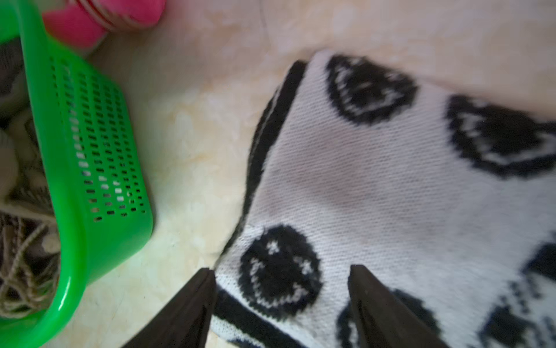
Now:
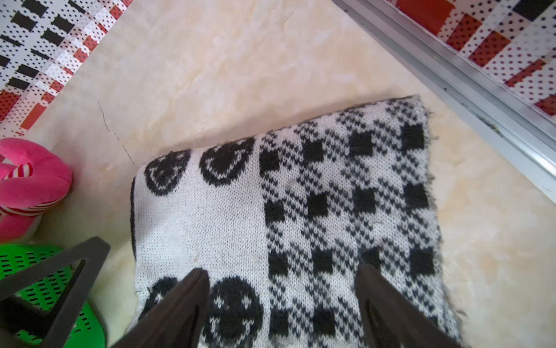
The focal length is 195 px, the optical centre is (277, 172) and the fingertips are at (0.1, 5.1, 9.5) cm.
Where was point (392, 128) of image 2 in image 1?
out of view
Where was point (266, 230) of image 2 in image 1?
[516, 277]
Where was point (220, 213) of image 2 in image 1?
[451, 208]
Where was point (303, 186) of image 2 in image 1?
out of view
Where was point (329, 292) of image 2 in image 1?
out of view
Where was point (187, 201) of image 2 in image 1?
[393, 155]
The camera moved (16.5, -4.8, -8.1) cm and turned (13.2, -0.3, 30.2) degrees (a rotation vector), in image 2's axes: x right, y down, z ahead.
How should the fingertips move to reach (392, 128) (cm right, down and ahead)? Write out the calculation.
Match in image 1: out of view, so can't triangulate
Depth ≈ 16.4 cm
Right of the camera ≈ 9.7 cm
Down from the camera ≈ -3.5 cm
From the fingertips = (right, down, depth) − fingertips = (9.7, -3.5, 16.4) − (0.1, 5.1, 9.5) = (9.6, -8.6, 6.9) cm
If I closed now, would that point be between the fingertips? no
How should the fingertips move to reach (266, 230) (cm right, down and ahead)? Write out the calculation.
Match in image 1: (516, 277)
Lens distortion: small
Corrected for the turn = (516, 277) rotated by (-13.2, 0.3, -30.2) degrees = (571, 184)
Disparity in x = 571 − 266 = 305 px
Pixels from centre = 571 − 277 = 294 px
Depth = (focal length × move right − pixels from centre × move ahead) ÷ disparity = (195 × 16.5 − 294 × (-8.1)) ÷ 305 = (3217.5 − (-2381.4)) ÷ 305 = 5598.9 ÷ 305 = 18.4 cm
Right of the camera ≈ -1.0 cm
Down from the camera ≈ 5.1 cm
From the fingertips = (right, down, depth) − fingertips = (-1.0, 5.1, 18.4) − (0.1, 5.1, 9.5) = (-1.1, 0.0, 8.9) cm
If I closed now, would that point be between the fingertips? no
